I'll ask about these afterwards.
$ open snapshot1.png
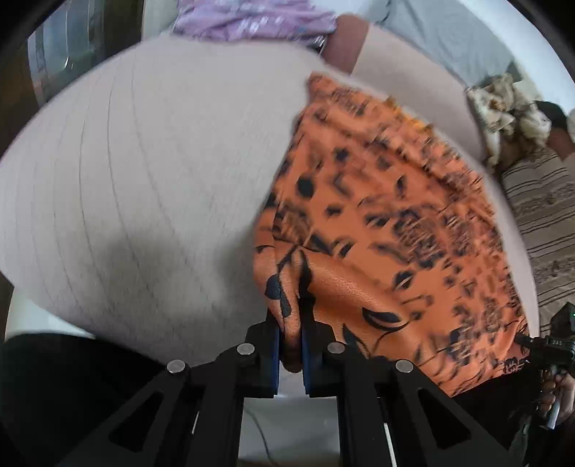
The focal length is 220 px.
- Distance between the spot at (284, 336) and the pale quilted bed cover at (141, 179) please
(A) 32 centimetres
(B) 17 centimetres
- B
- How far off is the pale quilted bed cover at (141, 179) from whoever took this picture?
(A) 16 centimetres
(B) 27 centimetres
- A
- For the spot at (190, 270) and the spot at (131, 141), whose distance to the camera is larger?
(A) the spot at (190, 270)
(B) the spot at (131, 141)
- B
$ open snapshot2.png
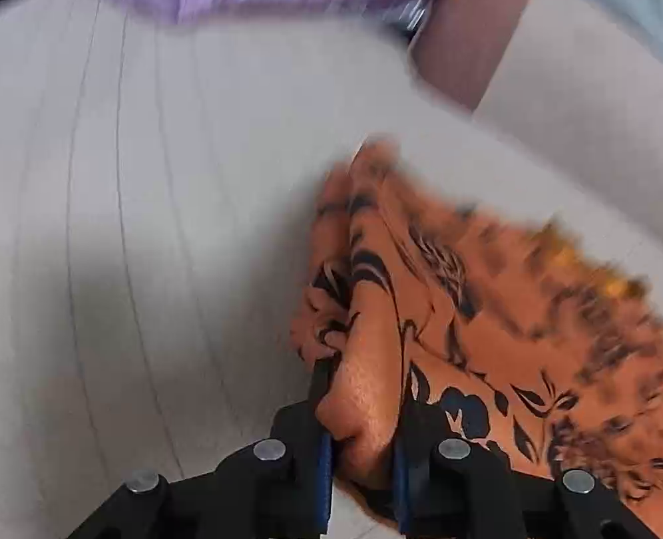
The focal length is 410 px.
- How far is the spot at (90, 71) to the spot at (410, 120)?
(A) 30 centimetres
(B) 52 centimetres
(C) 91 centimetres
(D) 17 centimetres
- A
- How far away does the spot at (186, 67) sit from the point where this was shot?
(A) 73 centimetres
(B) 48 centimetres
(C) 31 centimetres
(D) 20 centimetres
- C
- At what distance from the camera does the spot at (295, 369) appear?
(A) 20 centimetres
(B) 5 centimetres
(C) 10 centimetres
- A
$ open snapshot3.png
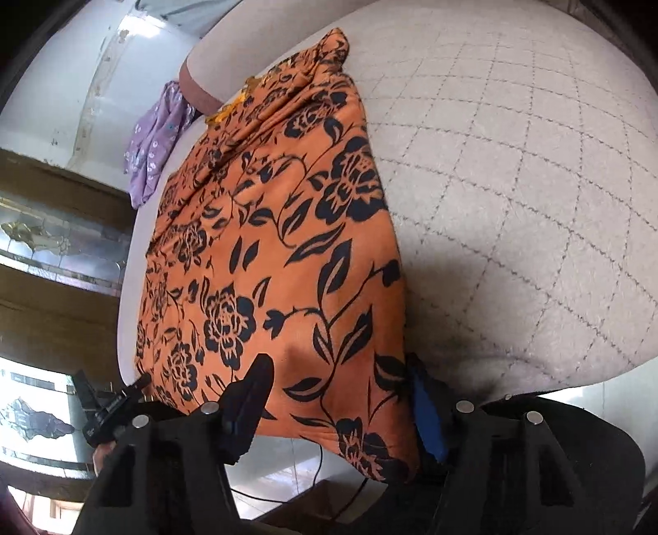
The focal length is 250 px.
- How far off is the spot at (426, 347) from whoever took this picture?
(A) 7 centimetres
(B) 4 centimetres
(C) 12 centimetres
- C
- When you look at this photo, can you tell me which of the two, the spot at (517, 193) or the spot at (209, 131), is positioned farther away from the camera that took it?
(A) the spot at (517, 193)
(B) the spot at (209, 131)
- B
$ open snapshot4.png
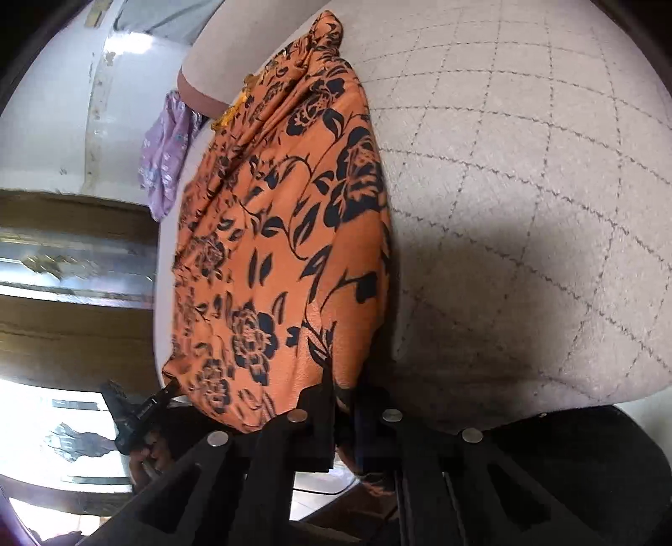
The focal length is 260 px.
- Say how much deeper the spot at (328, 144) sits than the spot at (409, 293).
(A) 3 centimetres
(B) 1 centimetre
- A
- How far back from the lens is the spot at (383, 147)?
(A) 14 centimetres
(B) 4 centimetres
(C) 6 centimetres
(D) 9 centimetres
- A
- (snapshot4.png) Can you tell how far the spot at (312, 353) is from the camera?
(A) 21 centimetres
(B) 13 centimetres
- B
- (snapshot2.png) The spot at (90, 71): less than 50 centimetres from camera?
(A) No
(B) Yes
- B
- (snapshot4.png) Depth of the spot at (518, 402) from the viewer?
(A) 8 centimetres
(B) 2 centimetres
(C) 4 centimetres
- A
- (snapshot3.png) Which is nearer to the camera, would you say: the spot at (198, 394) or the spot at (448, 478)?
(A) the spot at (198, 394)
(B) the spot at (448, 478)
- B
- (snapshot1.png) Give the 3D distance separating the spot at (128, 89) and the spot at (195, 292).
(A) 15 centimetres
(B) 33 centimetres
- B
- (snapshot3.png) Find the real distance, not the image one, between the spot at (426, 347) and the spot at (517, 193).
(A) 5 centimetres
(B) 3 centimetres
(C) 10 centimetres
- C
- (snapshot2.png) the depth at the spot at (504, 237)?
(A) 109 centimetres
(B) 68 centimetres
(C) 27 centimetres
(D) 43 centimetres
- C
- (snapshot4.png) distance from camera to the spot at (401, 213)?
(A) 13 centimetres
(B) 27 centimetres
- A
